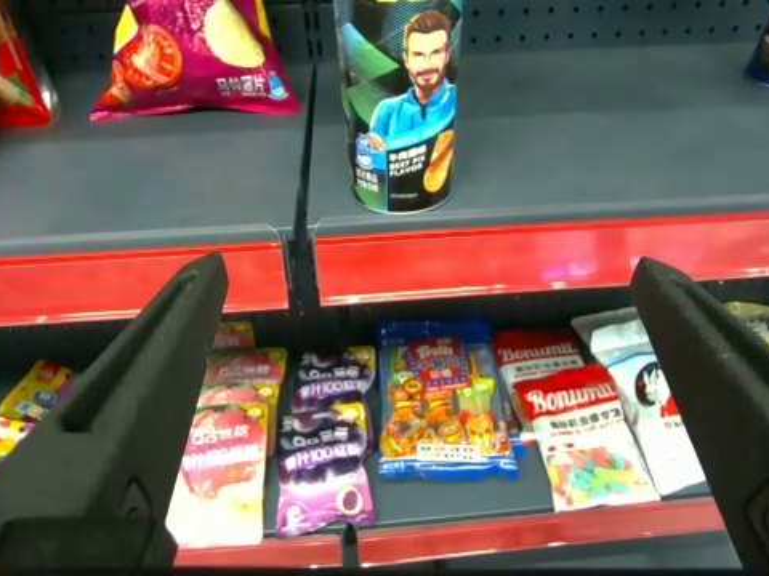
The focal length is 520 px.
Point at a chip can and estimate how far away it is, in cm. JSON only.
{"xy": [399, 34], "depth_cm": 24.1}
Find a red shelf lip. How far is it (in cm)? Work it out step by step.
Pixel: (391, 266)
Edges: (610, 219), (614, 285)
Size in the image = sqrt((614 - 610)^2 + (285 - 219)^2) = 66 px
Actual size ≈ 3.9 cm
Distance = focal length * actual size / size in the image = 520 * 3.9 / 66 = 30.7 cm
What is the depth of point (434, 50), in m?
0.251
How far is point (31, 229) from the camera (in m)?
0.308
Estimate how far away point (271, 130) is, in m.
0.400
